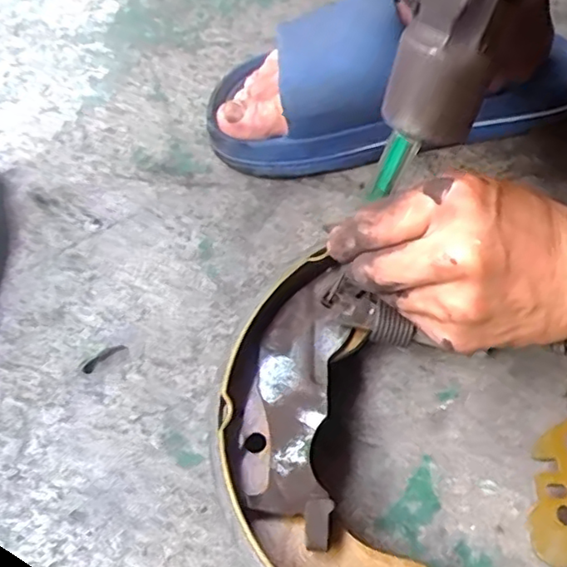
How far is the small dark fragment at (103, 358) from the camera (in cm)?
35.6
